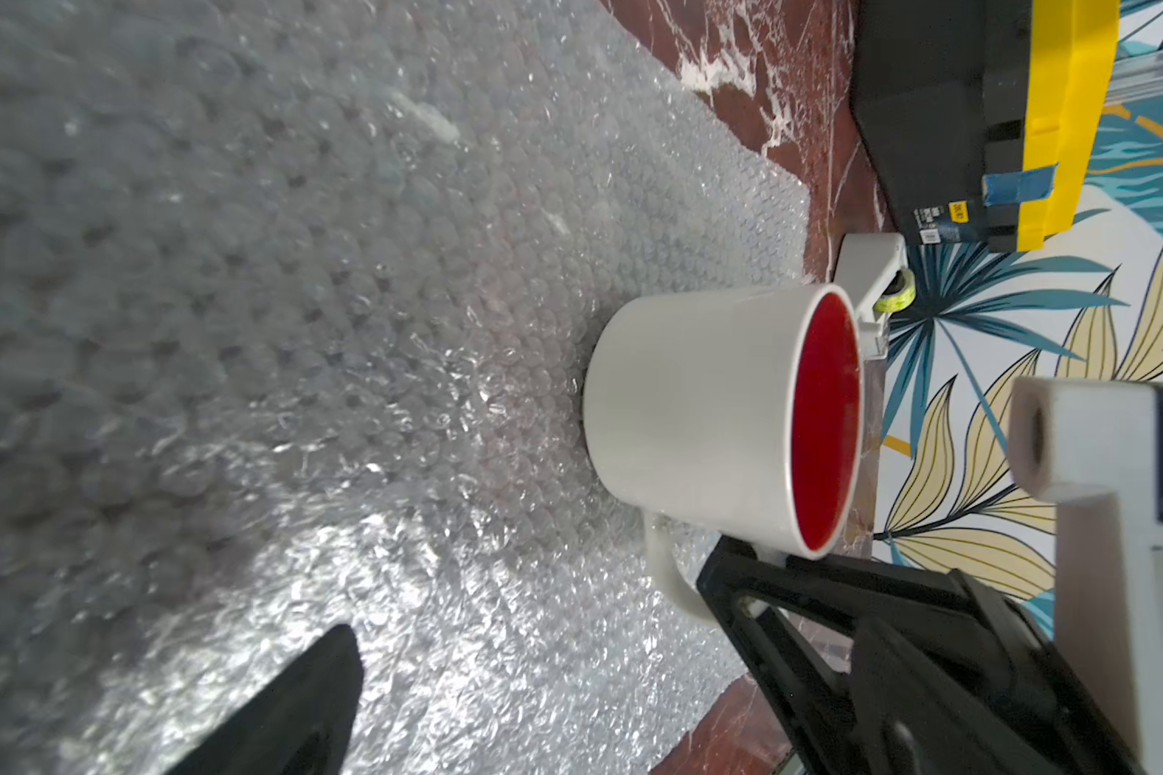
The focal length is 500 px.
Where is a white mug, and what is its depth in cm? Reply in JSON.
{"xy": [722, 391], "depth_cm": 15.0}
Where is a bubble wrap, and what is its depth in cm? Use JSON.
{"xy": [304, 173], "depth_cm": 11.5}
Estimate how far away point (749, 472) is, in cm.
14.4
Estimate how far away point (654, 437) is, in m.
0.166
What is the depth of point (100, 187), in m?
0.089
